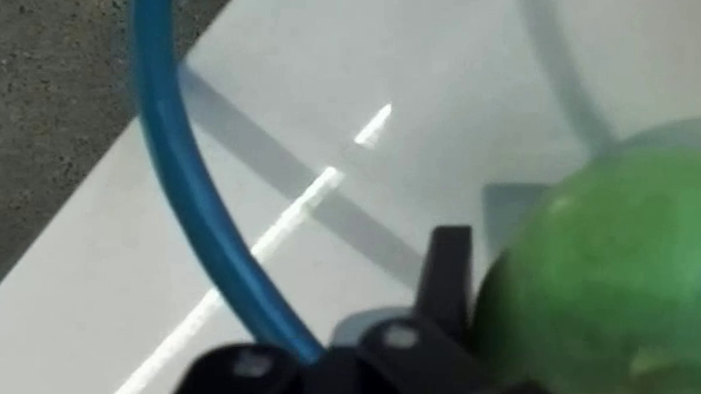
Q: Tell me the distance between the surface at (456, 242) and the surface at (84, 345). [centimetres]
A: 11.4 cm
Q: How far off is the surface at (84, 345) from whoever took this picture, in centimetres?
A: 22.5 cm
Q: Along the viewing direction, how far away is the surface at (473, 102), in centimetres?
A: 17.0 cm
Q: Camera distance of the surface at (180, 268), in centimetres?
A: 20.9 cm
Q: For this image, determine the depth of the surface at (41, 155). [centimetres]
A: 128.3 cm
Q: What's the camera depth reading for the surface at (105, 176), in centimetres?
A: 20.2 cm
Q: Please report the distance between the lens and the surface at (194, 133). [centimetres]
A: 18.7 cm
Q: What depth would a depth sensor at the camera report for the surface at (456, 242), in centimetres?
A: 15.0 cm
